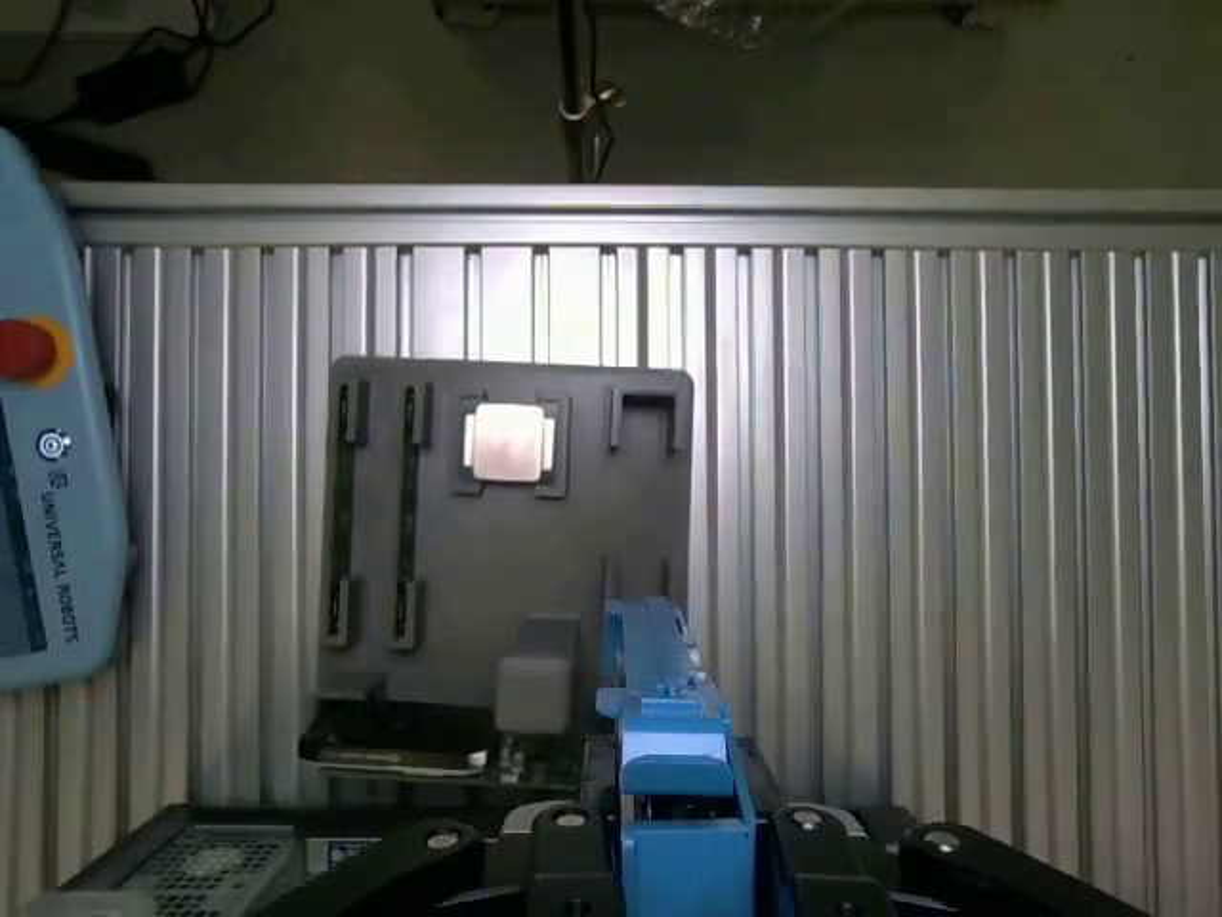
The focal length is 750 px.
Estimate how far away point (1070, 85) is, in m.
1.309
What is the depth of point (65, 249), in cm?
39.0
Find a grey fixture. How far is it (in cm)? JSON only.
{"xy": [442, 554], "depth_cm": 42.0}
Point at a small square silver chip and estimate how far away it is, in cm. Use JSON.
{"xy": [510, 446], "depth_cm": 41.2}
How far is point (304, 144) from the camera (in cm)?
125.3
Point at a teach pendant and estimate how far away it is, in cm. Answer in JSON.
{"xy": [48, 423], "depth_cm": 38.7}
